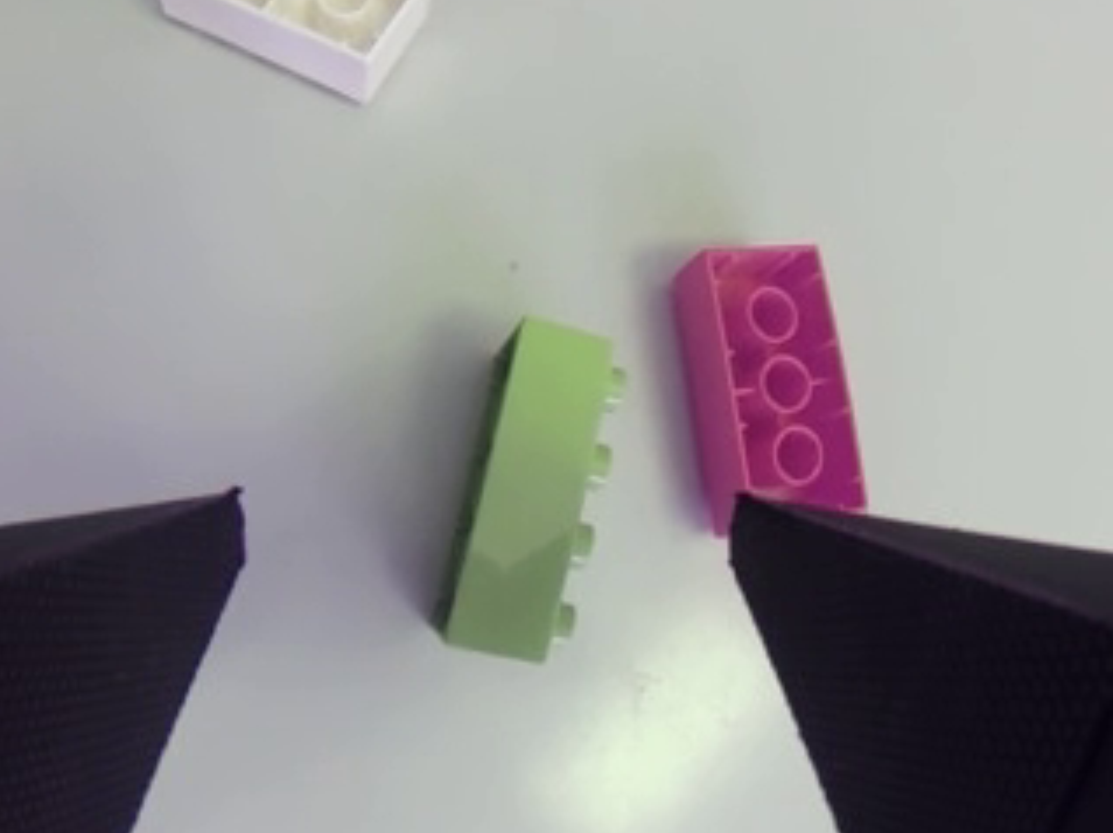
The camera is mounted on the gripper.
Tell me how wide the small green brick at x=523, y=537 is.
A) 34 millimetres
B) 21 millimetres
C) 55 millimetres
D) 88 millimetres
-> B
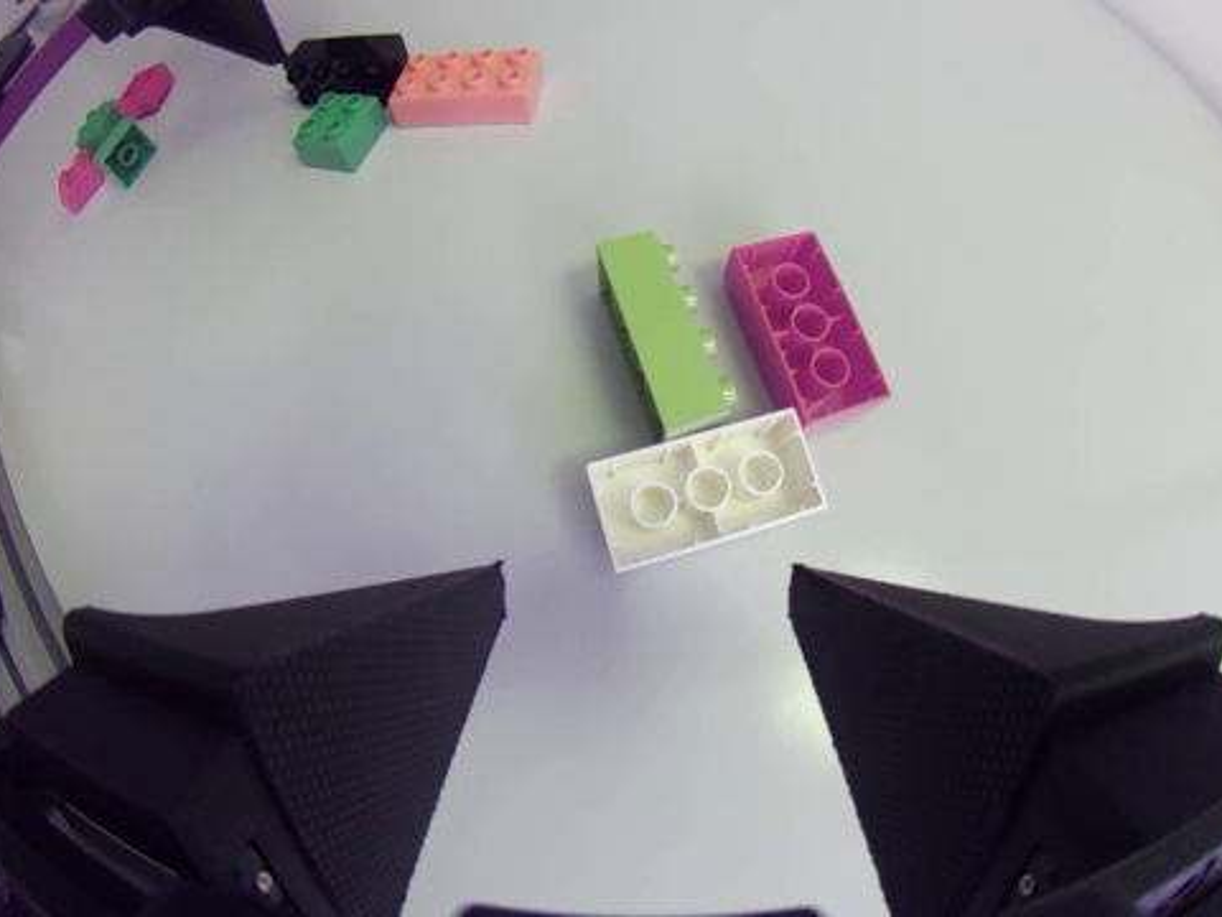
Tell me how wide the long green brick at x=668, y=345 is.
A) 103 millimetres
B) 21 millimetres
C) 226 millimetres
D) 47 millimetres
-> B
